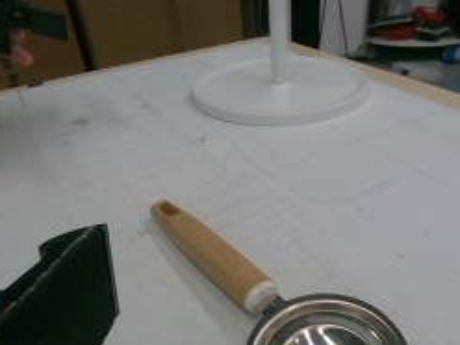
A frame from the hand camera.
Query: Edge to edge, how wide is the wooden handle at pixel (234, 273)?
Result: Around 2.1 cm across.
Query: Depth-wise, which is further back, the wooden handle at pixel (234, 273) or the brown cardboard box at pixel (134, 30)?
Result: The brown cardboard box is further away.
